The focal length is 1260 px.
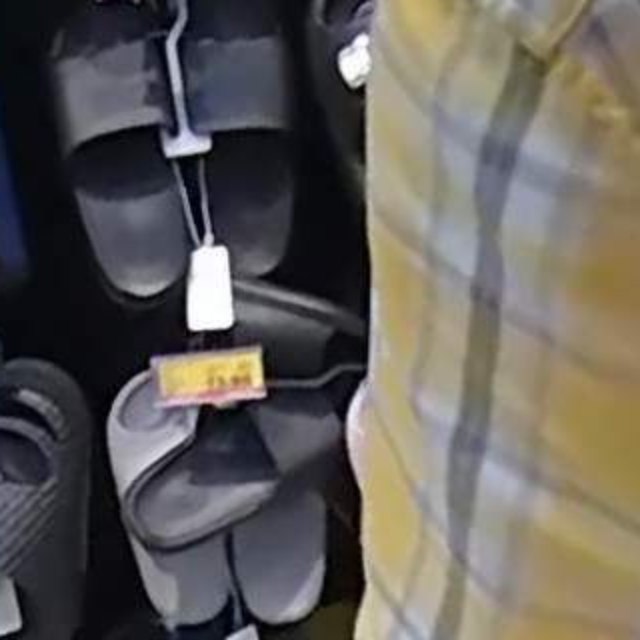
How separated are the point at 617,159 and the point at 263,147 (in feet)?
3.00

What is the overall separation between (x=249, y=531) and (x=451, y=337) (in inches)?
38.90

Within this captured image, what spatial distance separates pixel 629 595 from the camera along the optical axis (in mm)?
279

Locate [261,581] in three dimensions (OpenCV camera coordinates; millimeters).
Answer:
(-59, 251, 1271)

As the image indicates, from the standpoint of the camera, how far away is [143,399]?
127.1cm

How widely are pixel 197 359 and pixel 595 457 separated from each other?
88.9 cm

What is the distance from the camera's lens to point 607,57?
214 mm

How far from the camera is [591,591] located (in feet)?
0.93

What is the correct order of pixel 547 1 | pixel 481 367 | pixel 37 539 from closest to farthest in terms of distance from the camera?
pixel 547 1 → pixel 481 367 → pixel 37 539

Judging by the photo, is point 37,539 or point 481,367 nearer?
point 481,367

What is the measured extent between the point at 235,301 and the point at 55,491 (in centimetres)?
25.7

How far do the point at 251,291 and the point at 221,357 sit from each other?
0.07 m

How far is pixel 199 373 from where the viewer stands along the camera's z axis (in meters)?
1.14

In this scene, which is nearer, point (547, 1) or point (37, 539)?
point (547, 1)

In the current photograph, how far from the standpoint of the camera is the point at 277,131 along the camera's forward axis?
112.2 cm

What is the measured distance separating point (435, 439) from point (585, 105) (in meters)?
0.09

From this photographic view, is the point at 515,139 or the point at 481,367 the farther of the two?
the point at 481,367

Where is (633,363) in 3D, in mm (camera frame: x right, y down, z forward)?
(58, 7, 242)

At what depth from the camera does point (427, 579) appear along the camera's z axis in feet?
1.04

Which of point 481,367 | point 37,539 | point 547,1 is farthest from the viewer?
point 37,539

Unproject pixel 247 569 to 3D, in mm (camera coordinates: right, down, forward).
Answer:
(-72, 237, 1258)

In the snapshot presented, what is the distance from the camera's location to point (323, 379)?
3.922ft

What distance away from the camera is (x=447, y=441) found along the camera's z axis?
28.1 centimetres
